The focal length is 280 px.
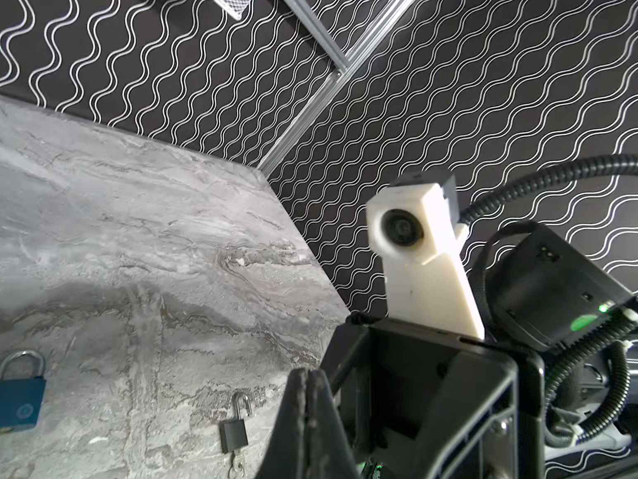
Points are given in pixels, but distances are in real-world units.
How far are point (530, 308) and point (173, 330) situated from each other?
1.282 feet

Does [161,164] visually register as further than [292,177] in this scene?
No

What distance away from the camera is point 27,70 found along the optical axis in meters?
0.404

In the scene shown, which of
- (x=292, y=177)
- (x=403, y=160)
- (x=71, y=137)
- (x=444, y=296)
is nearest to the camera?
(x=444, y=296)

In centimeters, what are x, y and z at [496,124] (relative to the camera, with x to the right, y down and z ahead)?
(38.8, -23.6, 60.7)

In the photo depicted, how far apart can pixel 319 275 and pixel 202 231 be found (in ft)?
1.128

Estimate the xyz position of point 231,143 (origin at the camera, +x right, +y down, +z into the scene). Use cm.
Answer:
(-25.1, -25.8, 77.6)

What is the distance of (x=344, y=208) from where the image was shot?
0.817 metres

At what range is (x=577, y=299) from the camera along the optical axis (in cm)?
16.7

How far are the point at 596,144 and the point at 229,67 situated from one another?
75.0cm

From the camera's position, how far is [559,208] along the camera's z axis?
562mm

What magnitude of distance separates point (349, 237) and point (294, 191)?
0.243 m

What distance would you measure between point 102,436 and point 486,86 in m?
0.837

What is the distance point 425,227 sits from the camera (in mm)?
123

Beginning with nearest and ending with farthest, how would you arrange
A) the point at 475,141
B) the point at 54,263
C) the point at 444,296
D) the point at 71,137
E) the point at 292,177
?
the point at 444,296 → the point at 54,263 → the point at 71,137 → the point at 475,141 → the point at 292,177

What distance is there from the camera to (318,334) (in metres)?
0.603

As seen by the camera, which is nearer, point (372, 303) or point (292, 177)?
point (372, 303)

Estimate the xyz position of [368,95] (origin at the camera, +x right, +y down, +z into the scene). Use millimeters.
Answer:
(138, -379, 767)

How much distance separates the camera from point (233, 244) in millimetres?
576

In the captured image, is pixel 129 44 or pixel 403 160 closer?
pixel 129 44

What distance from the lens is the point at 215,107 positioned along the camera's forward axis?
65.9cm

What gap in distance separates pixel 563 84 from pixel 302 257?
0.654 meters

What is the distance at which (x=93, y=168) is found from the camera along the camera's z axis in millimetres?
429
